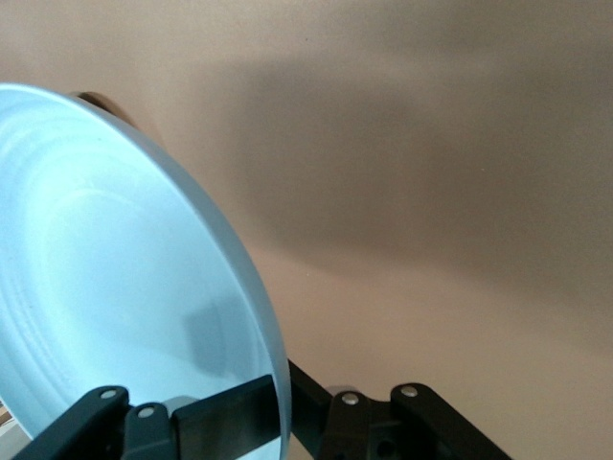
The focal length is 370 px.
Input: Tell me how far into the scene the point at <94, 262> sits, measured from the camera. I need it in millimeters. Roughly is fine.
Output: Approximately 168 millimeters
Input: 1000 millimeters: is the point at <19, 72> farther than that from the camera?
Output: No
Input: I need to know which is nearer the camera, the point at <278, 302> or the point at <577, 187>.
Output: The point at <577, 187>
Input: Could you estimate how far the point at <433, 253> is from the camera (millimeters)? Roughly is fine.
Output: Approximately 324 millimeters
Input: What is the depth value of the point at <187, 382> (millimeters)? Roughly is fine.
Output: Approximately 173 millimeters
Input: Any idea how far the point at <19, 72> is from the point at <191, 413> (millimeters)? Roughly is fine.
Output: Approximately 702 millimeters
